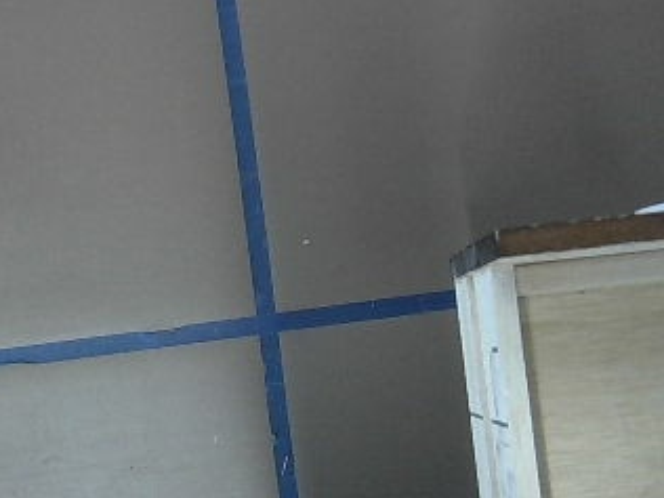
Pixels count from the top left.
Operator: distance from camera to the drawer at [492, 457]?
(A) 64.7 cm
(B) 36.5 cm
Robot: B
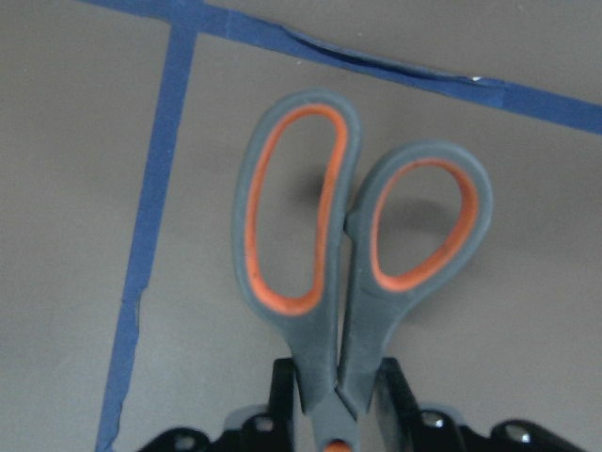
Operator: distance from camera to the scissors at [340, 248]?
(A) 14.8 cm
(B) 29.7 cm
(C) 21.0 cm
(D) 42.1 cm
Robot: A
